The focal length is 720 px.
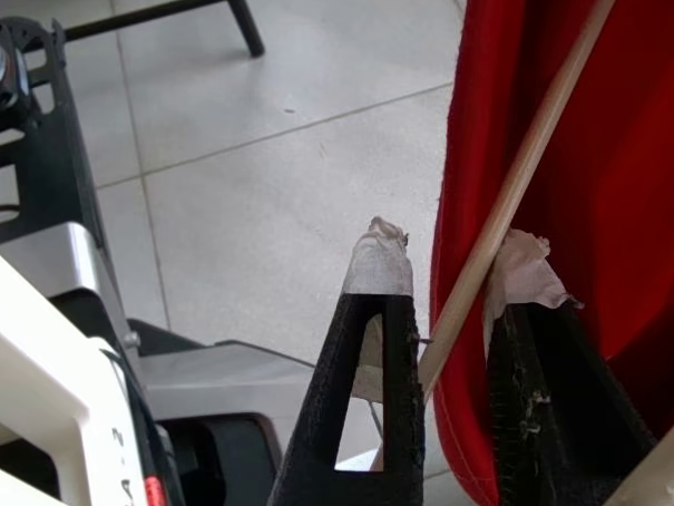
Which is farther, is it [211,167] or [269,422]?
[211,167]

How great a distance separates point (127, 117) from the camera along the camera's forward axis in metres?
1.320

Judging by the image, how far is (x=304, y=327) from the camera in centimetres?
101.9

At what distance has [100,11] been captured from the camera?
1.490m

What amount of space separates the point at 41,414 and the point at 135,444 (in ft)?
0.246

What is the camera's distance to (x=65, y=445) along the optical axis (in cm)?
38.1

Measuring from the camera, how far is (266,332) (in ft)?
3.373

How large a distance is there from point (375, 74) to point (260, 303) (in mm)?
482

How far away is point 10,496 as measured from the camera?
0.848ft

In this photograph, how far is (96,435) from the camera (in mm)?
375

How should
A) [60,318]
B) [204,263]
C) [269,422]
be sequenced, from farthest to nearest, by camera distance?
[204,263] → [269,422] → [60,318]

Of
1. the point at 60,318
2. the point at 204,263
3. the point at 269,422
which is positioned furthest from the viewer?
the point at 204,263

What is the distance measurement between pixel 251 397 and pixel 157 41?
3.124 feet

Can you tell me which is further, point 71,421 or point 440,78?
point 440,78

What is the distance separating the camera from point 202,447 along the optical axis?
68.6 centimetres

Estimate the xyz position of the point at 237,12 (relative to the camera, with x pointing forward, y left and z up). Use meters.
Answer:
(1.273, 0.168, 0.414)

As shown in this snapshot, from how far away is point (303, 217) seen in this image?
112.8 centimetres

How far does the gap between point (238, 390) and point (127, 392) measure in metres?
0.255

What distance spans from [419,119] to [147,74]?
530 millimetres

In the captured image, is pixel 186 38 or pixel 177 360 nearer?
pixel 177 360

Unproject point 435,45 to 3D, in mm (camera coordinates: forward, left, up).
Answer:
(1292, -178, 372)

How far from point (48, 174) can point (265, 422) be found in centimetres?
29.3

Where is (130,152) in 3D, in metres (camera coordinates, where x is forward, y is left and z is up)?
(1.269, 0.350, 0.172)
